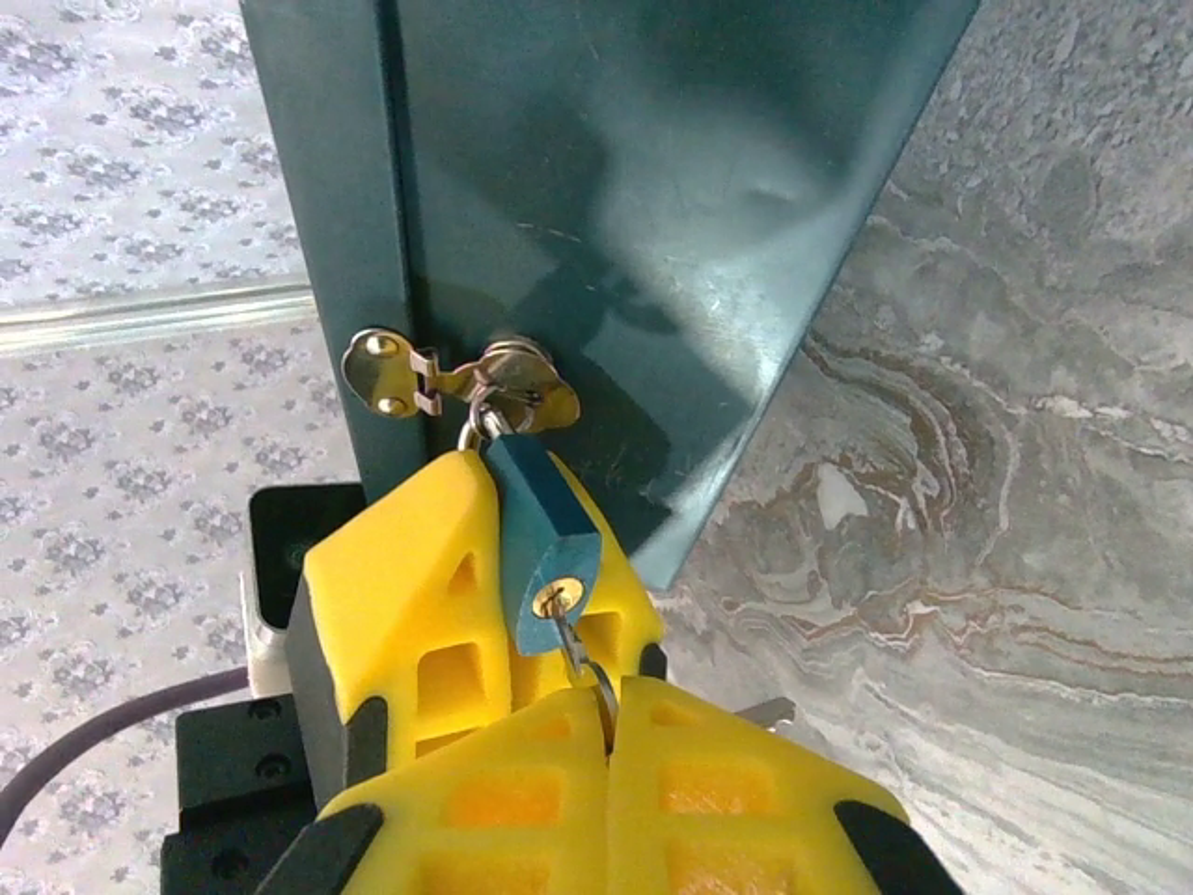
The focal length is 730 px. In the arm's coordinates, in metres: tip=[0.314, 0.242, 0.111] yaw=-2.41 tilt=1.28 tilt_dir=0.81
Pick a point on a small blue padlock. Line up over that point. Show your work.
Small blue padlock: pixel (548, 532)
Going straight down, the gripper lands at: (1161, 580)
Error right in the image ≈ -0.019 m
Error up in the image ≈ 0.017 m
Image right, in the arm's axes = (cos(yaw), sin(yaw)) = (cos(-2.41), sin(-2.41)) = (-0.744, -0.668)
Image up, in the arm's axes = (-sin(yaw), cos(yaw)) = (0.668, -0.744)
Move = error right × image right + error up × image up = -0.019 × (-0.744, -0.668) + 0.017 × (0.668, -0.744) = (0.025, 0.000) m
Target = tip + move = (0.314, 0.242) + (0.025, 0.000) = (0.339, 0.242) m
Length of the move = √(0.025² + 0.000²) = 0.025 m
Lined up before moving (within 0.02 m)? 0.025 ≥ 0.02, so no
